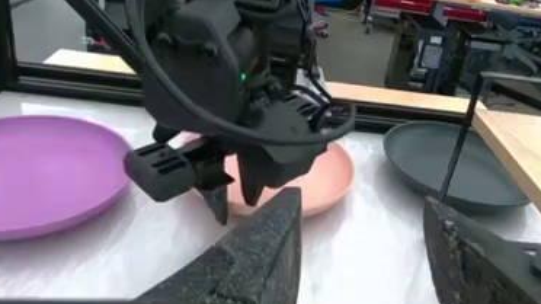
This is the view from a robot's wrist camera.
depth at point [406, 50] - 9 ft
point [54, 8] range from camera - 11 ft
deeper of point [524, 141] and point [496, 60] - Point [496, 60]
sensor-to-point [330, 53] distance - 11 ft
estimated 3D distance, point [406, 50] to point [330, 53] - 2 ft
Distance (point [125, 239], point [496, 60]) - 10 ft
